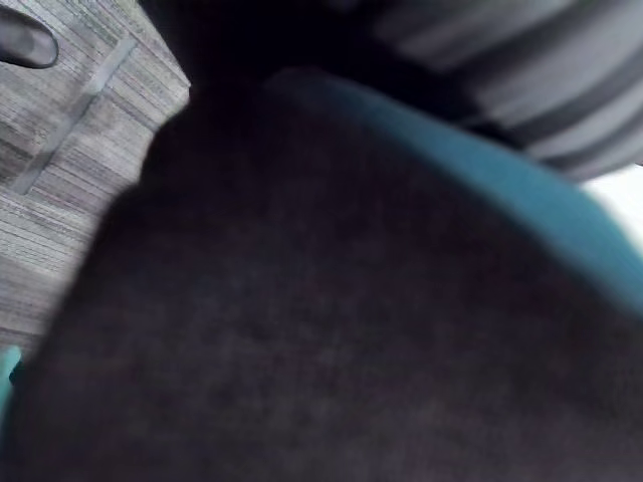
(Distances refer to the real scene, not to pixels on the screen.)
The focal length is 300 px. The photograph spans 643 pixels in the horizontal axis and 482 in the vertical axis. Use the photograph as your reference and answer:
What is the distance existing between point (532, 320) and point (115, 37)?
2.507ft

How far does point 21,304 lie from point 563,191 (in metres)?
0.852

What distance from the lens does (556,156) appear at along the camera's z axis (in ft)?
0.284

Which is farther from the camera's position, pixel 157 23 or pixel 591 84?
pixel 157 23

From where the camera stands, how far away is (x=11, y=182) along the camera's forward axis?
531 millimetres

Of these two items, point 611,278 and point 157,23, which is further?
point 157,23

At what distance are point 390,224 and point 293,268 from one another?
23 mm

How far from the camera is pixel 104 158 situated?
60.1 centimetres

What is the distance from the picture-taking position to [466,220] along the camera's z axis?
0.066m

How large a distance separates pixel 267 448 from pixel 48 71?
2.456 feet

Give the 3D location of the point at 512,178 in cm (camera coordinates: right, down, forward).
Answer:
(4.3, -1.7, 7.2)

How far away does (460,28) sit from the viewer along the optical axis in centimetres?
6.4

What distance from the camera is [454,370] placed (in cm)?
5.2

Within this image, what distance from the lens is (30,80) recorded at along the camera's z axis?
50.4 cm

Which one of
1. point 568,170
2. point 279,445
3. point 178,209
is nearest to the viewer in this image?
point 279,445

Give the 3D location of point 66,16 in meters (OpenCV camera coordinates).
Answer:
(-0.444, -0.394, 0.502)

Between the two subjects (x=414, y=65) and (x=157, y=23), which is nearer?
(x=414, y=65)

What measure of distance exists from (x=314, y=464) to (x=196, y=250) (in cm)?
4.3

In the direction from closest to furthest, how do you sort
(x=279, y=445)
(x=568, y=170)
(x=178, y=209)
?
1. (x=279, y=445)
2. (x=178, y=209)
3. (x=568, y=170)

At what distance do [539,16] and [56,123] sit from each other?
739 millimetres

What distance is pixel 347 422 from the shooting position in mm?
47

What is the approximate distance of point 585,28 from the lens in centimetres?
6.0

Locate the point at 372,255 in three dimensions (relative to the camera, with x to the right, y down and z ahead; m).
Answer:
(0.009, 0.001, 0.062)
